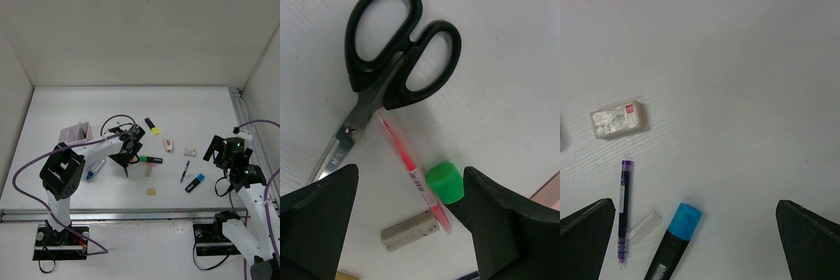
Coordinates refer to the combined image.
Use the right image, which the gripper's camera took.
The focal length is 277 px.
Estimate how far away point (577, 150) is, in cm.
32.0
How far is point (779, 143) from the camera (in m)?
0.284
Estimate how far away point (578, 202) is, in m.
0.319
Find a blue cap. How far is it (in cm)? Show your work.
Pixel: (685, 221)
Endpoints: (677, 236), (692, 207)
Apparent span = sqrt((692 - 677)^2 + (236 - 207)^2) = 33 px
Real span ≈ 3.4 cm
Distance = focal length * real span / apparent span = 277 * 3.4 / 33 = 28.5 cm
